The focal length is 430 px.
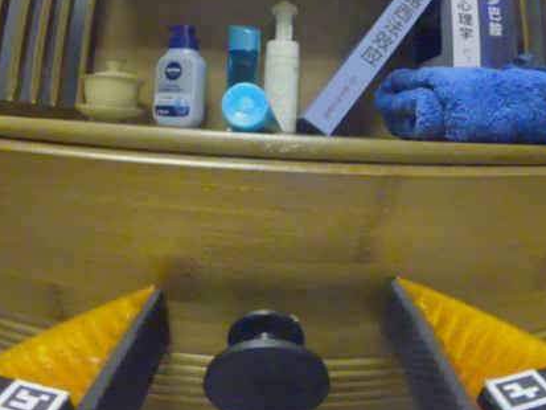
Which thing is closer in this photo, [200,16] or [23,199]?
[23,199]

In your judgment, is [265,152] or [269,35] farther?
[269,35]

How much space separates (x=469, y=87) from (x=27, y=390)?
27.5 centimetres

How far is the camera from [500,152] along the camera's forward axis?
0.236 m

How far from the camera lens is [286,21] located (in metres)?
0.498

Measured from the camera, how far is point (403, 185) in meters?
0.166

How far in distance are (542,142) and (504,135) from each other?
0.038 m

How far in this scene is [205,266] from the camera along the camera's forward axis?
16.9cm

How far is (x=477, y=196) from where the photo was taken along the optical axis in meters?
0.169

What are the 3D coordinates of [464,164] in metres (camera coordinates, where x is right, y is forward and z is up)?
(0.114, 0.240, 0.024)

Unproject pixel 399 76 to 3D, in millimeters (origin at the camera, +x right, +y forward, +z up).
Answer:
(114, 356, 128)

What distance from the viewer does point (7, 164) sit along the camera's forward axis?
15.9cm

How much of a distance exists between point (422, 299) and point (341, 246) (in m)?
0.040

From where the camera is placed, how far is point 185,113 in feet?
1.595

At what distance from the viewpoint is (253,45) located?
481mm

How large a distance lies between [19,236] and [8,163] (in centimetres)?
3.6

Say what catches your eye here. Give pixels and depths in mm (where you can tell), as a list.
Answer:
- round blue cap (247, 105): 264 mm
- drawer knob (267, 367)
- saucer (111, 111): 475 mm

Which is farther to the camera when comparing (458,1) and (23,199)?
(458,1)
